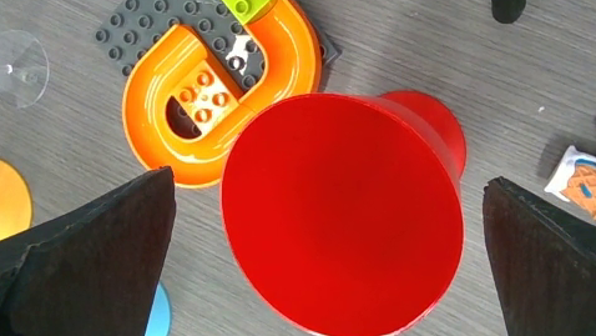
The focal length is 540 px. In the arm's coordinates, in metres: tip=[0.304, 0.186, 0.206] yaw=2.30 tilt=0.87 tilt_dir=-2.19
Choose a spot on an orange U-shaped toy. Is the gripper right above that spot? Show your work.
Orange U-shaped toy: at (178, 71)
Spot straight below the gripper: (355, 167)
Error right in the image ≈ -0.145 m
Error up in the image ≈ 0.042 m
Image right, in the arm's axes = (cos(yaw), sin(yaw)) = (cos(2.30), sin(2.30)) = (-0.666, 0.746)
Image up, in the arm's axes = (-sin(yaw), cos(yaw)) = (-0.746, -0.666)
Move = error right × image right + error up × image up = -0.145 × (-0.666, 0.746) + 0.042 × (-0.746, -0.666) = (0.065, -0.136) m
Target = tip + move = (0.304, 0.186) + (0.065, -0.136) = (0.369, 0.050) m
Distance to move = √(0.065² + (-0.136)²) = 0.151 m
Lined up (within 0.02 m)? 0.151 ≥ 0.02, so no
